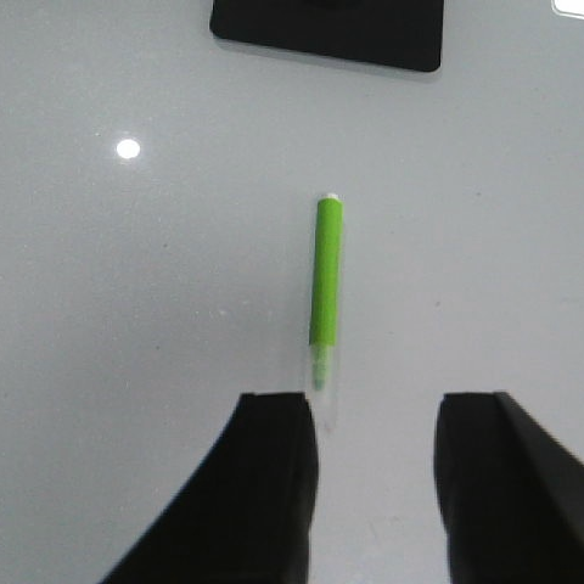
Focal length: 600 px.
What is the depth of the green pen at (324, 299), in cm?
37.5
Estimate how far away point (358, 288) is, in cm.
37.4
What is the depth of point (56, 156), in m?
0.371
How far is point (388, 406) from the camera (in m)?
0.355
